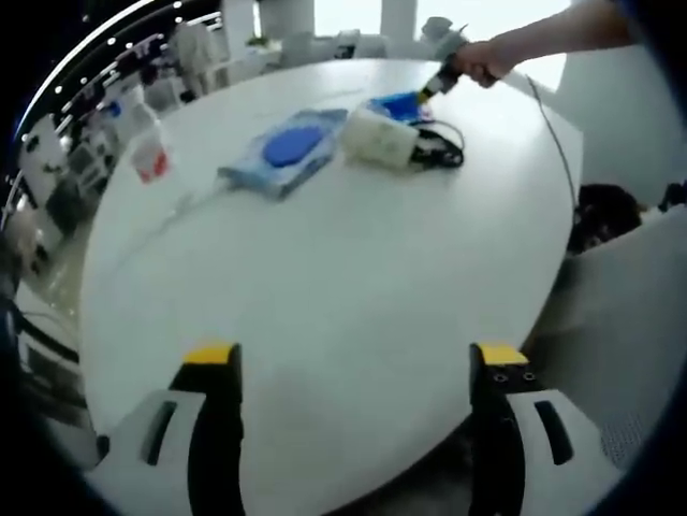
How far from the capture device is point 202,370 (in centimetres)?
7.3

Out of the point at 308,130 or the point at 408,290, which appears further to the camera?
the point at 308,130

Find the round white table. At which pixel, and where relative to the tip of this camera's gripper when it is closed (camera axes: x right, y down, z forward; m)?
[344,280], offset (-0.005, -0.029, 0.059)

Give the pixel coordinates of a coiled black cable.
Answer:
[440,152]

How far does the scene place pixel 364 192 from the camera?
0.243 metres

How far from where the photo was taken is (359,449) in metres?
0.109

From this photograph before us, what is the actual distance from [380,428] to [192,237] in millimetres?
254

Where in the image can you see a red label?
(149, 161)

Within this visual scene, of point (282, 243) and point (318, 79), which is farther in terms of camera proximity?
point (318, 79)

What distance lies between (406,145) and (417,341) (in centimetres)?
20.6

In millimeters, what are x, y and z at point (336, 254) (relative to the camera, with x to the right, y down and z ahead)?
(-14, 1, 198)

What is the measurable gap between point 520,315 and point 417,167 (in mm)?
217

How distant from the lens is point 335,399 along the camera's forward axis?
0.131 meters

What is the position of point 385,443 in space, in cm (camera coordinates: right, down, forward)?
(2.2, 12.7, 11.2)

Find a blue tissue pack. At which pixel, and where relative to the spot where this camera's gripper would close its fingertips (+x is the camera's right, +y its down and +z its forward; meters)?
(397, 105), offset (0.085, -0.320, 0.224)

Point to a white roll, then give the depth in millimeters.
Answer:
(378, 139), 238 millimeters

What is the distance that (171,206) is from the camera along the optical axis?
0.237 meters

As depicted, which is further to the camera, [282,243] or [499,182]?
[499,182]

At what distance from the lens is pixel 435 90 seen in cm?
31.2

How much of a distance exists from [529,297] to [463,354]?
0.099 metres

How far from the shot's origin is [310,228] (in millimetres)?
214

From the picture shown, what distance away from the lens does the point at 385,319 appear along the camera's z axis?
165 mm
